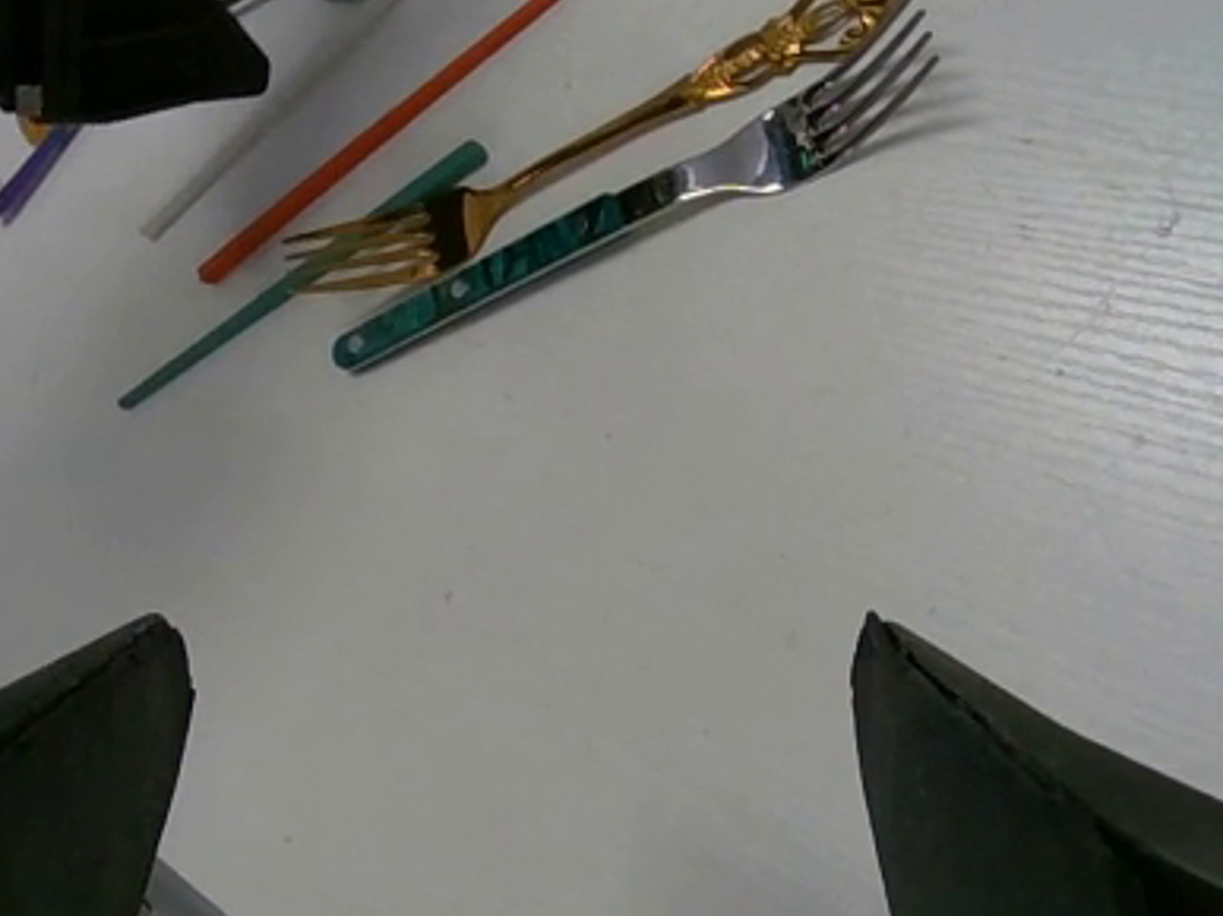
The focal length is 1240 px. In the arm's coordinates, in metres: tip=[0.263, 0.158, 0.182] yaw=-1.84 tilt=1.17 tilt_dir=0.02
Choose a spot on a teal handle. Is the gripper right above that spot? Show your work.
Teal handle: at (636, 219)
Spot straight below the gripper: (965, 694)
Error right in the picture ~ -0.080 m
Error up in the picture ~ 0.133 m
Picture right, in the arm's axes = (cos(yaw), sin(yaw)) = (cos(-1.84), sin(-1.84)) = (-0.266, -0.964)
Picture up, in the arm's axes = (-sin(yaw), cos(yaw)) = (0.964, -0.266)
Move = error right * picture right + error up * picture up = -0.080 * (-0.266, -0.964) + 0.133 * (0.964, -0.266) = (0.149, 0.042) m
Goal = tip + move = (0.263, 0.158) + (0.149, 0.042) = (0.412, 0.200) m
Distance to move = sqrt(0.149**2 + 0.042**2) = 0.155 m
Lined up (within 0.02 m)? 0.155 >= 0.02, so no
